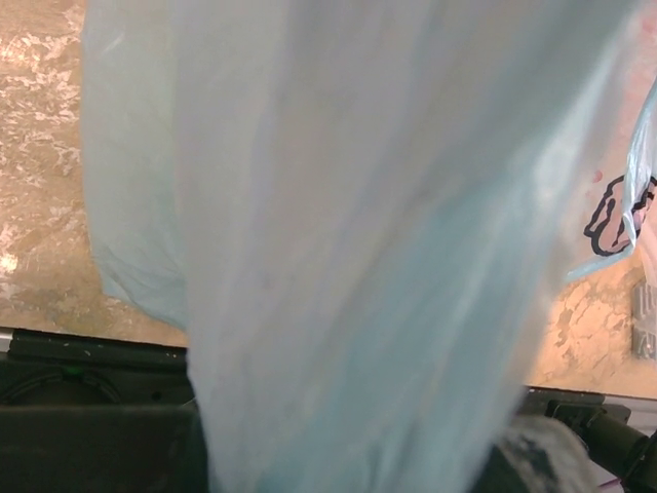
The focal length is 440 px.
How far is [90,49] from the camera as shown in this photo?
222 mm

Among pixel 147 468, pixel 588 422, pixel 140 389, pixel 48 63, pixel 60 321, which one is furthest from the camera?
pixel 588 422

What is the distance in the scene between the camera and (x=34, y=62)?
0.700 feet

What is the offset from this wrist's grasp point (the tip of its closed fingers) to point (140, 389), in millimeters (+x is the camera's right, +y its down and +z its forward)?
(-110, 64, 125)

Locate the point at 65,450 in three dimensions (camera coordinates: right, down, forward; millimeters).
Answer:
(-19, 14, 31)

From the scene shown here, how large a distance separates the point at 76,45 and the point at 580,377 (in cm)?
61.7

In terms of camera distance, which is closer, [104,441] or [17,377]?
[104,441]

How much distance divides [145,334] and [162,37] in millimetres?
171

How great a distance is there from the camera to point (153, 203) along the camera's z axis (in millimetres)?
238

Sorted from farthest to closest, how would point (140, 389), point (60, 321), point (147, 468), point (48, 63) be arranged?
point (140, 389) > point (60, 321) > point (48, 63) > point (147, 468)

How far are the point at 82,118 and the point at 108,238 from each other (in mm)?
64

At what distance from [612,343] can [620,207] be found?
1.590 feet

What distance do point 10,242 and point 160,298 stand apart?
8.1 cm

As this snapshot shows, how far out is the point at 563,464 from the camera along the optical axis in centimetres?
3.0

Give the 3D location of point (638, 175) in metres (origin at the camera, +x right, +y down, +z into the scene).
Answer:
(0.122, -0.028, 0.172)

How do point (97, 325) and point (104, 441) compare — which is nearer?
point (104, 441)

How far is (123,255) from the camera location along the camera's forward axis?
0.24 m

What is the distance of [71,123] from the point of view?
0.23m

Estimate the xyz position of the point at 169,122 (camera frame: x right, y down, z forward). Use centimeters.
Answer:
(-8.3, -6.5, 23.1)

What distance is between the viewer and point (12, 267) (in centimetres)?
23.0

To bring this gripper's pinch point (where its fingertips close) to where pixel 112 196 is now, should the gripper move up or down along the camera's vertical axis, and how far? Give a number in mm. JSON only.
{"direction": "up", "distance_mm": 52}

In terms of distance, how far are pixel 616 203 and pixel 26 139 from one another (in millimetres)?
276

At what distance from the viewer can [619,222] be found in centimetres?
18.4

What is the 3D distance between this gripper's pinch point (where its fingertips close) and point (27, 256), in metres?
0.17

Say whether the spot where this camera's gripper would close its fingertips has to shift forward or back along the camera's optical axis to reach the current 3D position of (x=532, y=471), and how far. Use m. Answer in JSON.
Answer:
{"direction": "back", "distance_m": 0.118}

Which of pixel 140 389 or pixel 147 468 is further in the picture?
pixel 140 389

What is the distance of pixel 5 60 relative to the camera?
20.8 cm
